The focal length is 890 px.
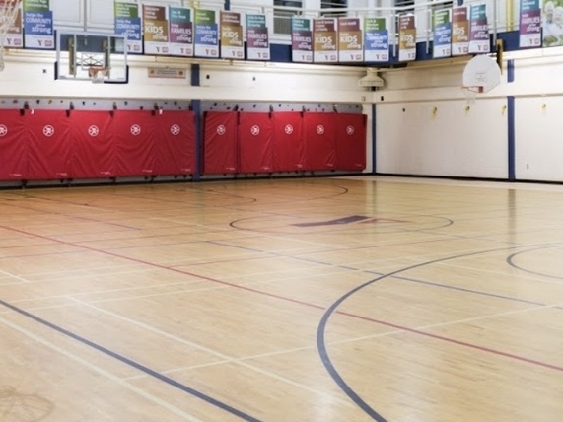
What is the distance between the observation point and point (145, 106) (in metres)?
26.4

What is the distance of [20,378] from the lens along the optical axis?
5.66 m

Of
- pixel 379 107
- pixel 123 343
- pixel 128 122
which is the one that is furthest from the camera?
pixel 379 107

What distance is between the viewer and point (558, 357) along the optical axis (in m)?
5.96

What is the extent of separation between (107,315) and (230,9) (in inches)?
846

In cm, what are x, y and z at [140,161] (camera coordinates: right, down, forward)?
(-420, -149, 2651)

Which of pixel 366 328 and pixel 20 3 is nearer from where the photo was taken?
pixel 366 328

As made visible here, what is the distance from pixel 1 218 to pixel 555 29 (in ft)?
47.8

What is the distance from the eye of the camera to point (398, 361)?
19.5 ft

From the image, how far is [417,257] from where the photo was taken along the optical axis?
35.3ft

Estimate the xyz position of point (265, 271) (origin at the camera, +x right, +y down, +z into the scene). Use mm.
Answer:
(-171, 667, 9844)

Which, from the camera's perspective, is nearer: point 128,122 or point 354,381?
point 354,381

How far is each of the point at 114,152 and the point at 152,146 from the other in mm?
1214

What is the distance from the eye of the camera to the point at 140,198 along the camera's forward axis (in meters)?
21.4

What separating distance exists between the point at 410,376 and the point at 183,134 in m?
22.2

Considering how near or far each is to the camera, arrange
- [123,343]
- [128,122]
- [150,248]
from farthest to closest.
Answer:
[128,122] → [150,248] → [123,343]

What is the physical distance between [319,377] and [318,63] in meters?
23.2

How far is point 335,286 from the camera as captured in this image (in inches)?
346

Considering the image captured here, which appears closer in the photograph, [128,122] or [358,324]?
[358,324]

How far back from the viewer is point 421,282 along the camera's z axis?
8.99m

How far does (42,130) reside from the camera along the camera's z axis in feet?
81.0

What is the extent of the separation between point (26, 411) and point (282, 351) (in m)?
1.88

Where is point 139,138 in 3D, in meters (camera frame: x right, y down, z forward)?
(-4.21, -2.16, 26.37)
